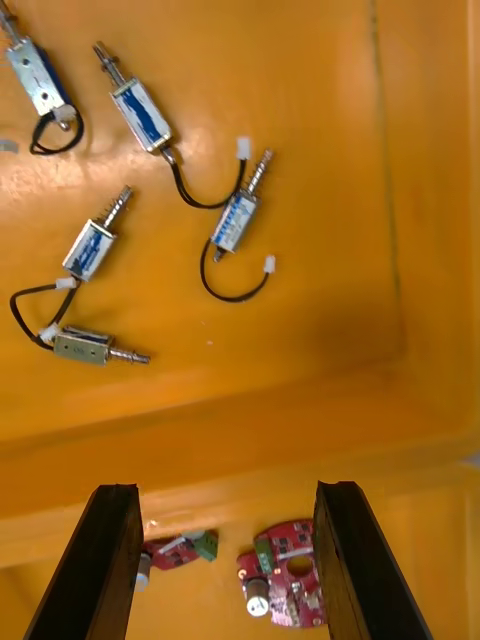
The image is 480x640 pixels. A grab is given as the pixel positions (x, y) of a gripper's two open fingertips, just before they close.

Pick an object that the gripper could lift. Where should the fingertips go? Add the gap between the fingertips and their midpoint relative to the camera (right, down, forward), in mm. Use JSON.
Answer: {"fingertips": [[212, 182], [274, 214]], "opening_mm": 36, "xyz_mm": [7, -57, 201]}

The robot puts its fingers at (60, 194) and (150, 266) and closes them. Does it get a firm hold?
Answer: Yes

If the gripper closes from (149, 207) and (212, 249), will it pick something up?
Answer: No

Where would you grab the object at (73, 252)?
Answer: [[73, 209], [136, 252]]

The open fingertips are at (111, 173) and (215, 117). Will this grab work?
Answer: Yes

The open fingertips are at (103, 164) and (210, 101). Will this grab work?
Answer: Yes

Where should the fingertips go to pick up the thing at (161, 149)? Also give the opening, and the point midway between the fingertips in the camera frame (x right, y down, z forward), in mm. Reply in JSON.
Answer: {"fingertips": [[132, 166], [195, 123]], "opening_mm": 37, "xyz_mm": [-33, -81, 193]}

